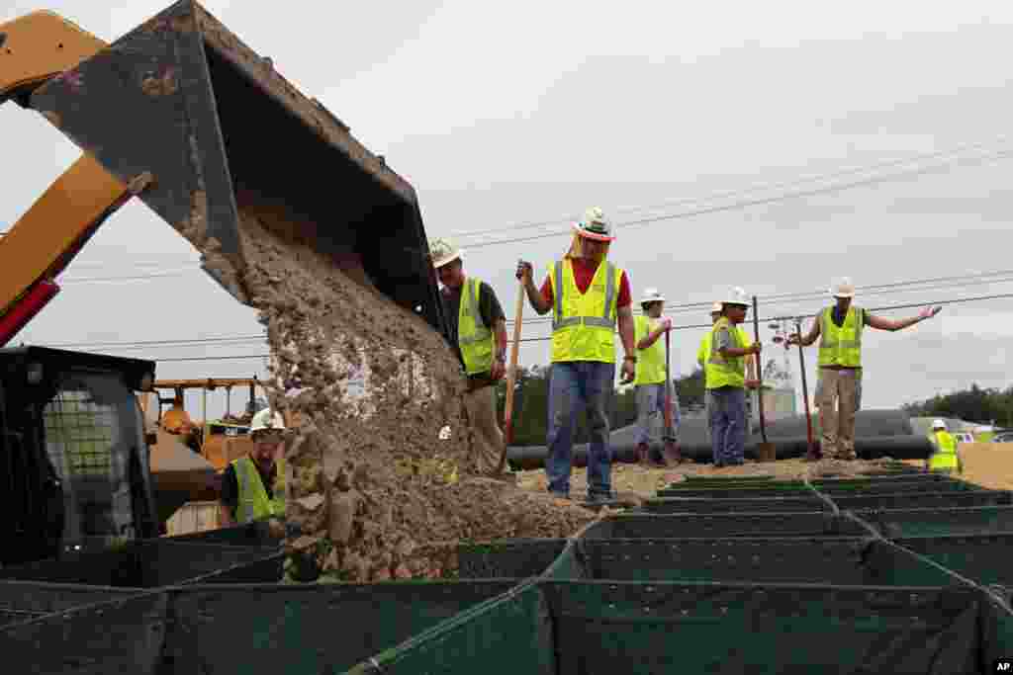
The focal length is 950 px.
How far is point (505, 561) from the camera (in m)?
3.21
